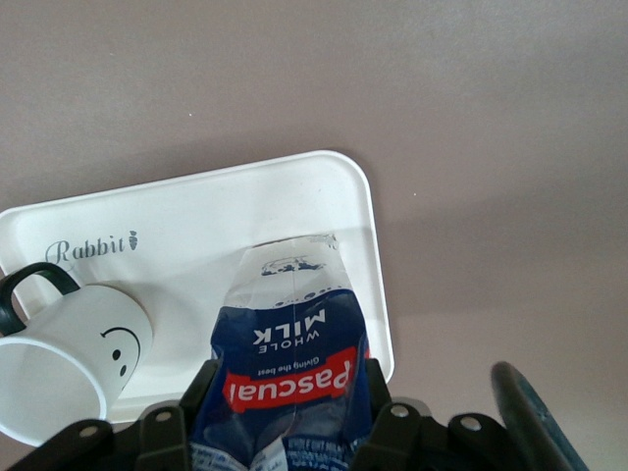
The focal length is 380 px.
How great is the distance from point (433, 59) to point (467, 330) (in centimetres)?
21.9

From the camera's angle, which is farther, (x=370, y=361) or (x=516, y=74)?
(x=516, y=74)

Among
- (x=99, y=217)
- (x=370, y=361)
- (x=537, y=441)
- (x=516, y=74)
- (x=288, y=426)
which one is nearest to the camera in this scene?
(x=537, y=441)

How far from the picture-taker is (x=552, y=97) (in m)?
0.259

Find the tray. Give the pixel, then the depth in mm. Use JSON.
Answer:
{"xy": [246, 206], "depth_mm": 292}

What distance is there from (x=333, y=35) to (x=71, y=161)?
217 mm

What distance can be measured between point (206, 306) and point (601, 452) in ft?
1.326

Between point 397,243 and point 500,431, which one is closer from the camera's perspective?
point 500,431

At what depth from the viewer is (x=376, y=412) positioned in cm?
11.8

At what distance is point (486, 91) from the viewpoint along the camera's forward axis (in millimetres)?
260

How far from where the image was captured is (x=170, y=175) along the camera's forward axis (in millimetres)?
290

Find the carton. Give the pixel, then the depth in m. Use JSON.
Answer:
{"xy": [290, 343], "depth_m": 0.152}

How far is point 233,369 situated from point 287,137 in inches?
7.22

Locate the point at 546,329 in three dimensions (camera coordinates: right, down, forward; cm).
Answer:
(19.7, 7.9, 32.3)

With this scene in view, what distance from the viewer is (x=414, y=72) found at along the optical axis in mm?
257

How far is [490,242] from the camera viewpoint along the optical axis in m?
0.298

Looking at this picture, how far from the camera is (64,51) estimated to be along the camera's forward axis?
0.263 metres

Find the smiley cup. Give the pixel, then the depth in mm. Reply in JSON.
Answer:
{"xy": [69, 358], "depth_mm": 244}

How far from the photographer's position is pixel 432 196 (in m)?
0.287

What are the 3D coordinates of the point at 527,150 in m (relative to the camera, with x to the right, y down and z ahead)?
(0.152, -0.062, 0.272)
